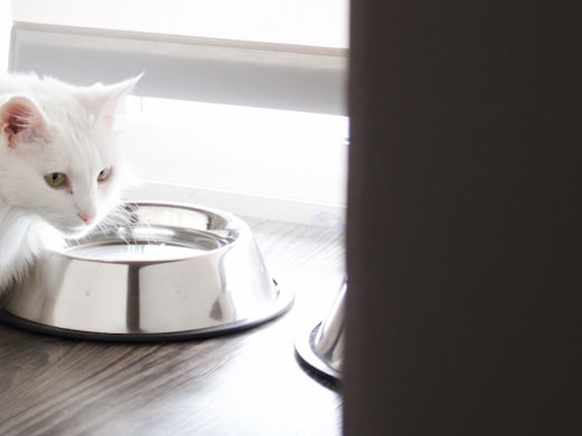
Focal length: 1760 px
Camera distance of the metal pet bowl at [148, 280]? ~122.9cm
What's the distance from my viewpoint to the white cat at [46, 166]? ~131.0cm
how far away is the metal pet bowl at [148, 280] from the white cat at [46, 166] ~13.5cm
